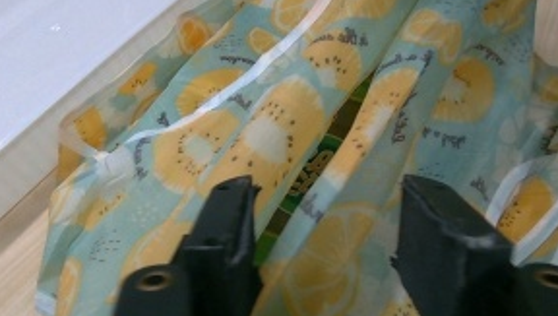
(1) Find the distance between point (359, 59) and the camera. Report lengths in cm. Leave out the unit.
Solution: 12.3
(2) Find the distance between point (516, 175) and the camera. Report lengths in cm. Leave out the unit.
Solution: 20.1
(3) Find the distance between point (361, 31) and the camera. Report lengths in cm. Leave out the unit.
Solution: 12.5
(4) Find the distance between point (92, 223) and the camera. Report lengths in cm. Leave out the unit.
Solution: 18.5
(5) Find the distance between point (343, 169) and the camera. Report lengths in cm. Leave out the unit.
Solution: 10.7
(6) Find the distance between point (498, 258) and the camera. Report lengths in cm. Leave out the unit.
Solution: 6.7
